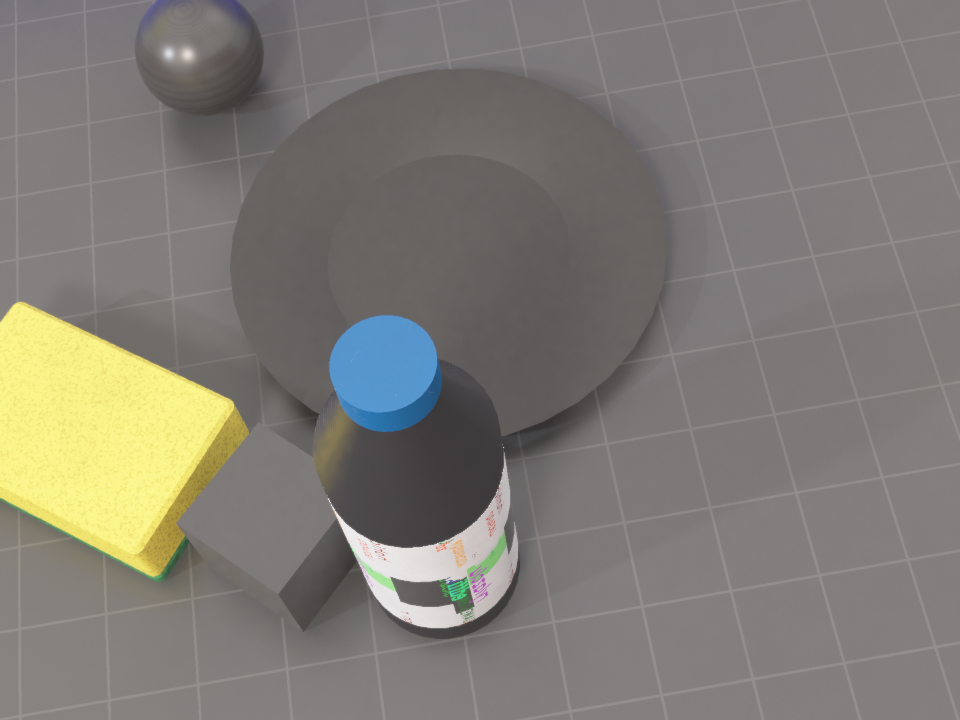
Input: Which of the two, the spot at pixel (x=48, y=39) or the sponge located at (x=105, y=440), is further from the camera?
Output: The spot at pixel (x=48, y=39).
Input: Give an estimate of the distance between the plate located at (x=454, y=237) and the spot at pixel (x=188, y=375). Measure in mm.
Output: 127 millimetres.
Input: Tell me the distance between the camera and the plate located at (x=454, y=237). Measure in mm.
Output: 604 millimetres.
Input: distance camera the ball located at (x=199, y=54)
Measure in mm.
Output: 602 millimetres.
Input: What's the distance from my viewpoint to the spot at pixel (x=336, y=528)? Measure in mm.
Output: 508 millimetres.
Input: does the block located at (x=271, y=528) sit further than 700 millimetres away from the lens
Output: No.
